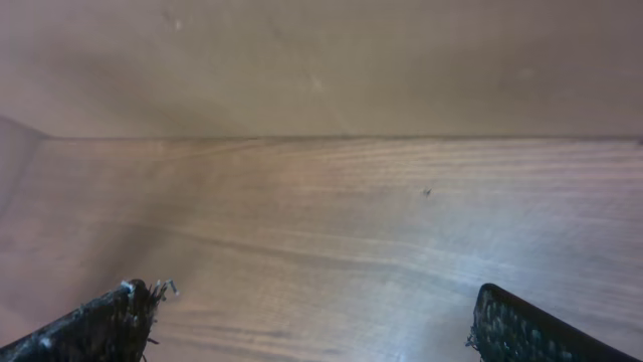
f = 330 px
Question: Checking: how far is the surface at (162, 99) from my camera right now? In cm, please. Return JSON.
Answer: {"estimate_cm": 47.0}

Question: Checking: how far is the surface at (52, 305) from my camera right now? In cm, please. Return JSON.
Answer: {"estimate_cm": 58.9}

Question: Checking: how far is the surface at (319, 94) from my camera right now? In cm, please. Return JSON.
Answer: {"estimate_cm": 36.5}

